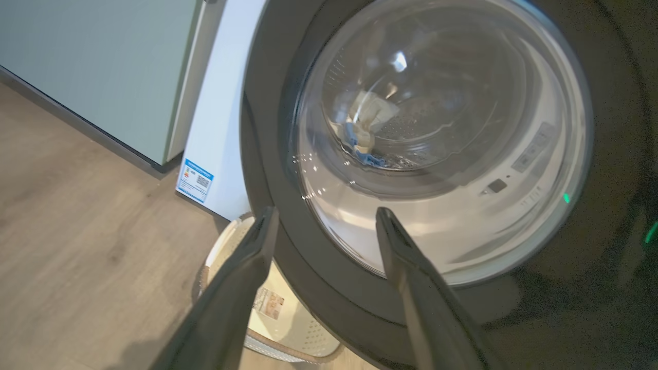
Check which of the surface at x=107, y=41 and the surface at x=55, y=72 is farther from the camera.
surface at x=55, y=72
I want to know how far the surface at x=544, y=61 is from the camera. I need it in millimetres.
284
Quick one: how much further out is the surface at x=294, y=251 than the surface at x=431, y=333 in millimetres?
301
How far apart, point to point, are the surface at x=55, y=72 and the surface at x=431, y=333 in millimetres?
729
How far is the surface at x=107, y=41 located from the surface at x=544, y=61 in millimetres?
636
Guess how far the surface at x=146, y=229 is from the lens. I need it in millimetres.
539
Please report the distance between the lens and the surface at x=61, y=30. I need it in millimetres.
401
